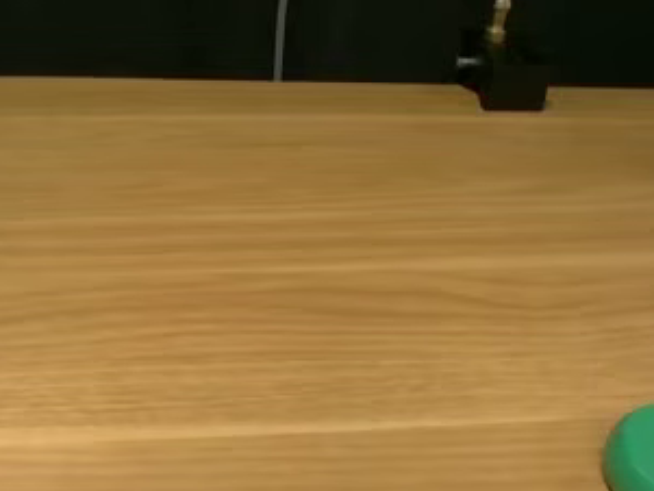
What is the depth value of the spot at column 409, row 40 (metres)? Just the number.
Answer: 0.701
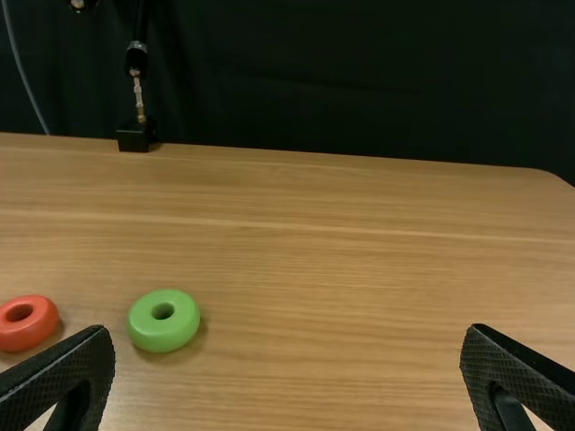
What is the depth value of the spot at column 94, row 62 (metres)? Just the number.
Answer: 0.626
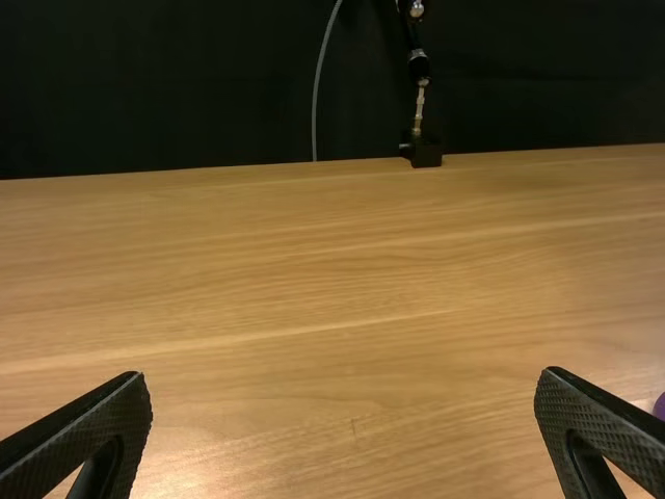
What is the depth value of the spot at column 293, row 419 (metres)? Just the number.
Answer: 0.248
